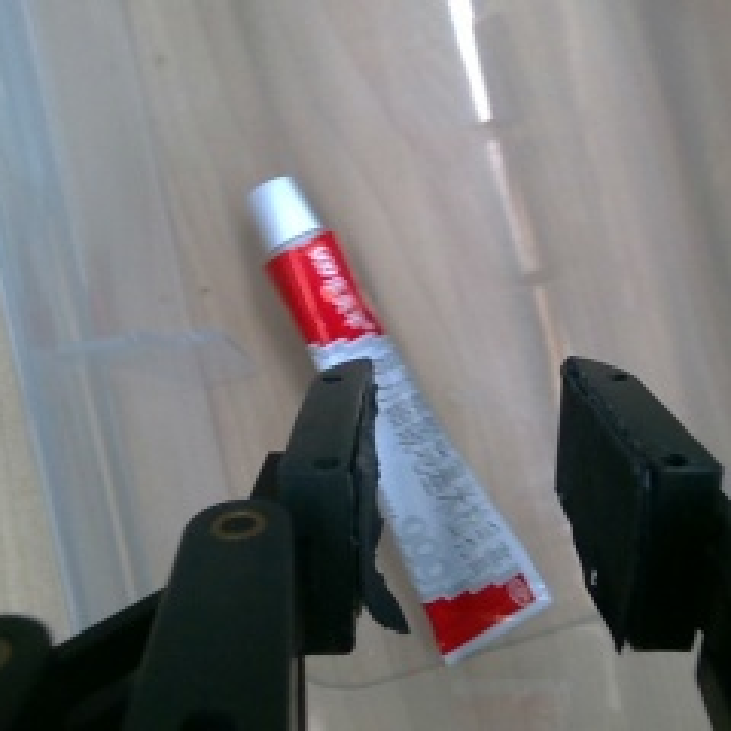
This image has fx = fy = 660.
Input: Knock the white cap at [287, 220] into the tube: which way does the tube go on camera, right or left?
Output: right
Input: Reading the objects left to right like words in a sentence, does the white cap at [287, 220] come after or before the tube?
Output: before
